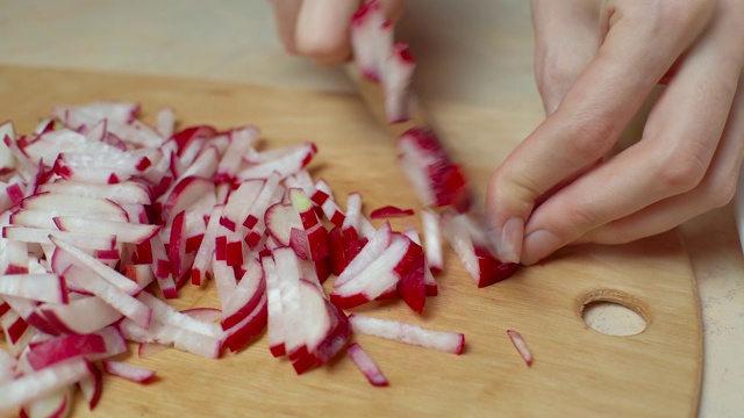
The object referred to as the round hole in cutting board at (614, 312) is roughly 2.0cm long.
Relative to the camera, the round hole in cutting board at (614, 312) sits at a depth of 35.7cm.
